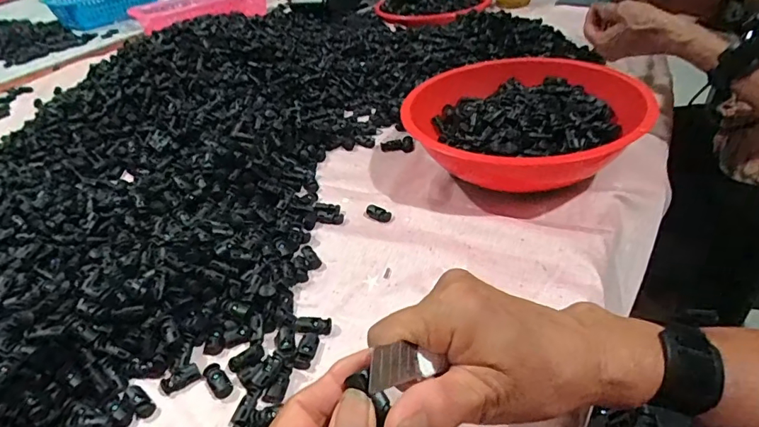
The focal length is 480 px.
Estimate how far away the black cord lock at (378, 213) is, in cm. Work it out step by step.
Edges: (365, 209), (391, 219)
Physical size ≈ 2.9 cm
Size in pixels = sqrt((391 - 365)^2 + (219 - 209)^2) = 28 px
Depth = focal length * physical size / size in pixels = 480 * 2.9 / 28 = 49.7 cm
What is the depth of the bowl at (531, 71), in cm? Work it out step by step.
Edges: (400, 115), (660, 115)
Physical size ≈ 28.9 cm
Size in pixels = 660 - 400 = 260 px
Depth = focal length * physical size / size in pixels = 480 * 28.9 / 260 = 53.4 cm
